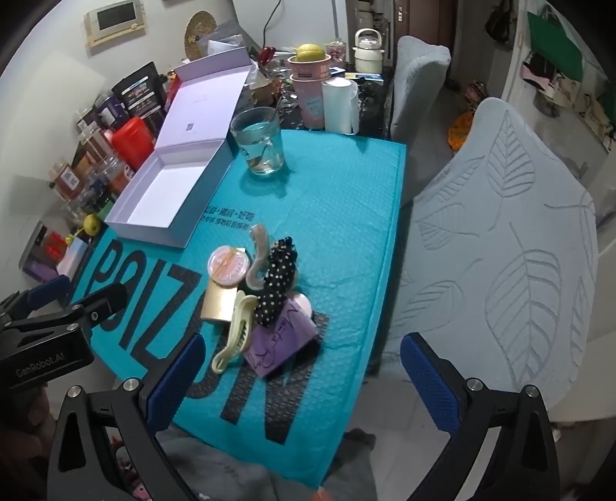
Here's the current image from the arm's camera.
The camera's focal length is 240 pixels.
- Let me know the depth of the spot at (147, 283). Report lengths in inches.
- The camera is 13.5 inches from the spot at (147, 283).
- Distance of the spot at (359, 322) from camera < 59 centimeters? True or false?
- true
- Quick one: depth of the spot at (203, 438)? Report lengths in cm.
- The camera is 22.0 centimeters from the spot at (203, 438).
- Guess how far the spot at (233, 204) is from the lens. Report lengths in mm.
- Around 393 millimeters.
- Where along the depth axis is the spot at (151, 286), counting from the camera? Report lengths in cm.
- It's 34.0 centimeters away.
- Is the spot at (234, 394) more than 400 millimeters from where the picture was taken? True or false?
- false
